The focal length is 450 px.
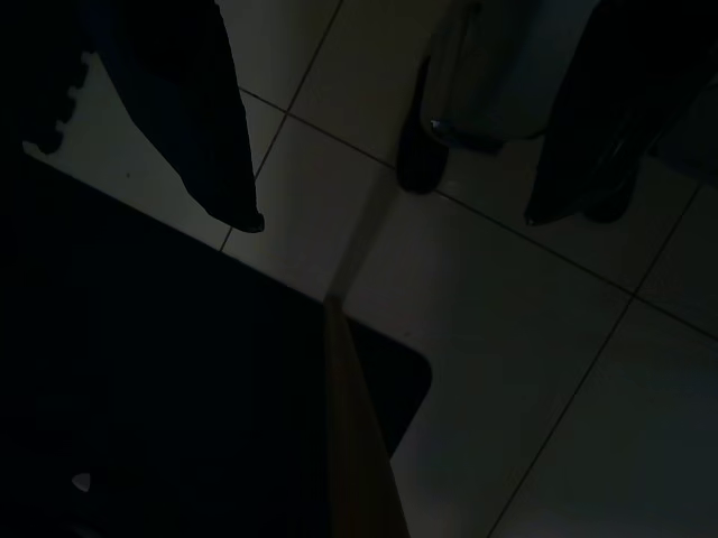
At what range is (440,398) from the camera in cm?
69.5

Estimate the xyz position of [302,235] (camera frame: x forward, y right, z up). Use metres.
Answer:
(0.674, -0.084, 0.060)

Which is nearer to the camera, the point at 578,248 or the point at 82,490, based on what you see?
the point at 578,248

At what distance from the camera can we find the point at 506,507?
71.9 cm

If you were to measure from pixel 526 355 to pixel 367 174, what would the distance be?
14.45 inches

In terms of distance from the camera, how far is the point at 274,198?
670 mm

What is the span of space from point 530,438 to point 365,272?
0.372m

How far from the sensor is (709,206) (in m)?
0.623

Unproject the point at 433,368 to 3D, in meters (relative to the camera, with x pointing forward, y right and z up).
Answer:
(0.688, 0.117, -0.144)

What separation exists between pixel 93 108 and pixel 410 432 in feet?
2.296

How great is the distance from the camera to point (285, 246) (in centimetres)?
67.7

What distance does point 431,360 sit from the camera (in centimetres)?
68.7

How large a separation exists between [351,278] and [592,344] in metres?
0.379

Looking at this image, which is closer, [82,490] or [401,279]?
[401,279]

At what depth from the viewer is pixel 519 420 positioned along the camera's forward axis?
695mm

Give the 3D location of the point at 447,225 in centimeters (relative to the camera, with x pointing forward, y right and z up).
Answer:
(65.7, 13.2, 7.3)

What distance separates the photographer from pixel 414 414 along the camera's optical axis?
0.702 meters

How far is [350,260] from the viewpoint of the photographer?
26.51 inches

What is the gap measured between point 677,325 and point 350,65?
24.15 inches

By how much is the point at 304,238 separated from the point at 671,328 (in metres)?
0.564
